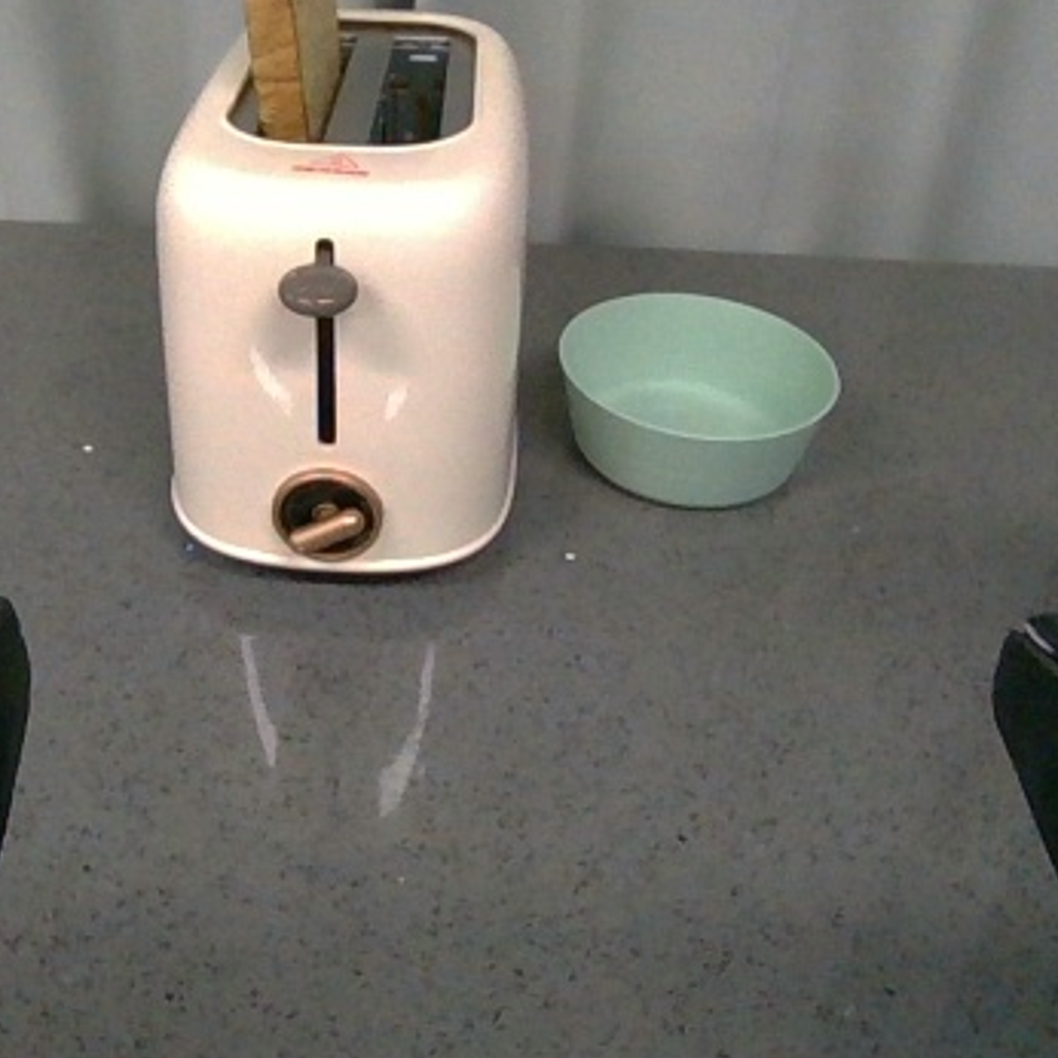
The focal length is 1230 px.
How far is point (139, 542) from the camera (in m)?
0.48
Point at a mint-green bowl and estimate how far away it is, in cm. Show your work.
Pixel: (704, 392)
Edge pixels: (570, 400), (833, 400)
Span in pixels = 833 - 570 = 263 px
Real span ≈ 11.1 cm
Distance from the camera = focal length · real span / span in pixels = 1230 · 11.1 / 263 = 51.9 cm
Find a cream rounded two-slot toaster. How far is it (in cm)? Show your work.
Pixel: (344, 270)
Edge pixels: (160, 293), (521, 293)
Span in pixels = 521 - 160 = 361 px
Real span ≈ 12.1 cm
Distance from the camera = focal length · real span / span in pixels = 1230 · 12.1 / 361 = 41.2 cm
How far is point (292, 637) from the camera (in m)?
0.44
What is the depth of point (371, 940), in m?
0.34
